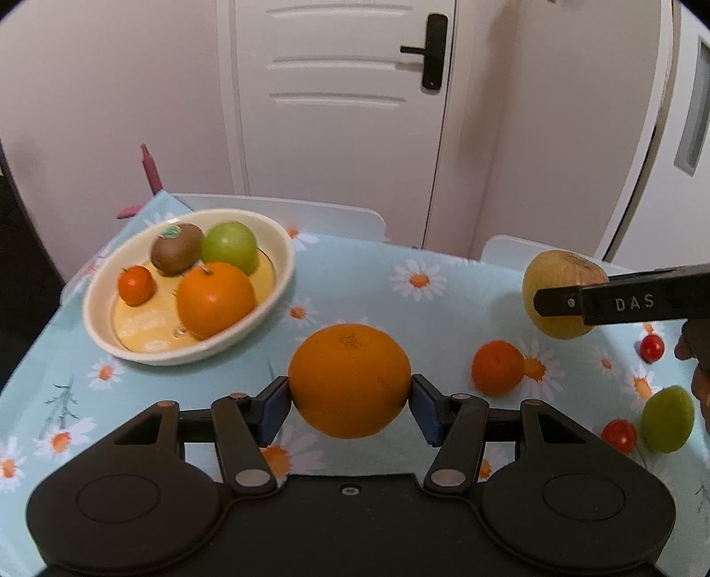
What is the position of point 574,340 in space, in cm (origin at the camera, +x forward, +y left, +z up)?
(25.9, -21.0, -3.1)

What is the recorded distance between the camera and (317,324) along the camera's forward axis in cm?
26.7

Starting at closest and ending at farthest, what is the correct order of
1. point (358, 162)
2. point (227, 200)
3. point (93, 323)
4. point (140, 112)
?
point (93, 323)
point (227, 200)
point (140, 112)
point (358, 162)

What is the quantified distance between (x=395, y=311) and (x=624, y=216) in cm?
34.7

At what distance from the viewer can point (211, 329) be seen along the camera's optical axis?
21.6cm

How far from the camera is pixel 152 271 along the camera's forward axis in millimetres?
296

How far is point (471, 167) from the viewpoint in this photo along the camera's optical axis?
1.059 metres

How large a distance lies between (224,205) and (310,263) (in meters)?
0.131

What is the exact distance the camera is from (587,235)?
1.248 ft

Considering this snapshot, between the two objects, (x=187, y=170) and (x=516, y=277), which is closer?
(x=516, y=277)

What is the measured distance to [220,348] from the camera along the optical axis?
0.729ft

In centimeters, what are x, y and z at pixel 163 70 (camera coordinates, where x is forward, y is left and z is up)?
(68.7, 57.0, 71.8)

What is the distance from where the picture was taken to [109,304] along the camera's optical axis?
0.253 m

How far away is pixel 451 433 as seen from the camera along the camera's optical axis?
79mm

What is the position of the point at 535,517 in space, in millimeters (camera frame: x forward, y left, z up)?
(44, -33, -38)

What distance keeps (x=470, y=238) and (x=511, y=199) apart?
0.497 m

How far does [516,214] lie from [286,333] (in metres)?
0.711

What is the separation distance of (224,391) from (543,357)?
25.5 cm

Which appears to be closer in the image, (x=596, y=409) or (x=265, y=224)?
(x=596, y=409)

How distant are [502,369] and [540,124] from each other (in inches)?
25.83

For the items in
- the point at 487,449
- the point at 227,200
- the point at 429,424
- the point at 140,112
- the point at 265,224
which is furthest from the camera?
the point at 140,112

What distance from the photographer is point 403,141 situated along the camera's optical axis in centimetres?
105.6

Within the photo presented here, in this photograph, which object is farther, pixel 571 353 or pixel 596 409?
pixel 571 353
